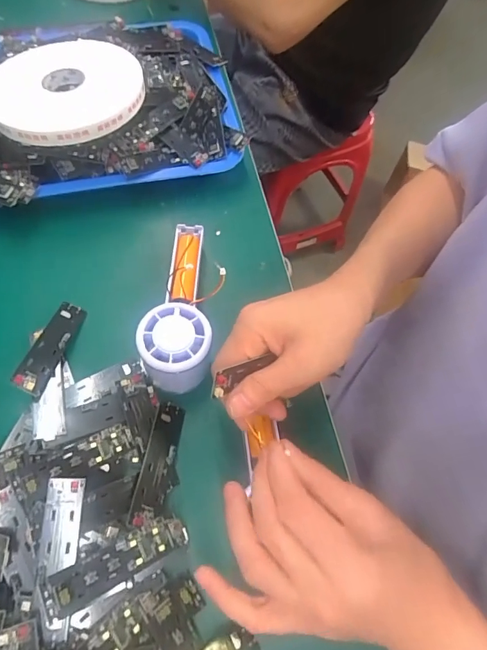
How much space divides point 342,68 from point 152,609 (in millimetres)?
830

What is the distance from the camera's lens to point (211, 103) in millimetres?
441

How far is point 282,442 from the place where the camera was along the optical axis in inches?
11.55

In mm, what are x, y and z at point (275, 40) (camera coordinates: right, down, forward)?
(43, -381, 545)

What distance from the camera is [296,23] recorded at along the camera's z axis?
52.9cm

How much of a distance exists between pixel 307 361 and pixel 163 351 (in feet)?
0.343

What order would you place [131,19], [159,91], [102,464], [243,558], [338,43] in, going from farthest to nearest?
1. [338,43]
2. [131,19]
3. [159,91]
4. [102,464]
5. [243,558]

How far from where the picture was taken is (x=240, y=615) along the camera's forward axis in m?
0.264

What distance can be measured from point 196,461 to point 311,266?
109.1 centimetres

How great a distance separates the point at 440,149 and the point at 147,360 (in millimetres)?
327

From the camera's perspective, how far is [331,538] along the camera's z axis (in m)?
0.245

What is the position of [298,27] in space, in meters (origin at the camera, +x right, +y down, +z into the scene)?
(0.072, -0.391, 0.536)

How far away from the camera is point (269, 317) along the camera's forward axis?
0.303 meters

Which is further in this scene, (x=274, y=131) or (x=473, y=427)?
(x=274, y=131)

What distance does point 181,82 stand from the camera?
46.5 centimetres

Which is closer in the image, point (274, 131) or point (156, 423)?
point (156, 423)

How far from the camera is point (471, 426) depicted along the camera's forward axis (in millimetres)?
312

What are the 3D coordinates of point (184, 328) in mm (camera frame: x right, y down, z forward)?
(-46, 2, 329)

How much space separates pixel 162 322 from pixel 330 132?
0.677 meters

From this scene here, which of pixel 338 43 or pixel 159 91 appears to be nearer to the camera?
pixel 159 91

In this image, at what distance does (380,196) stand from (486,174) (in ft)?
4.090

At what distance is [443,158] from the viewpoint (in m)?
0.398

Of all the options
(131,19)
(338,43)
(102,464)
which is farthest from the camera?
(338,43)
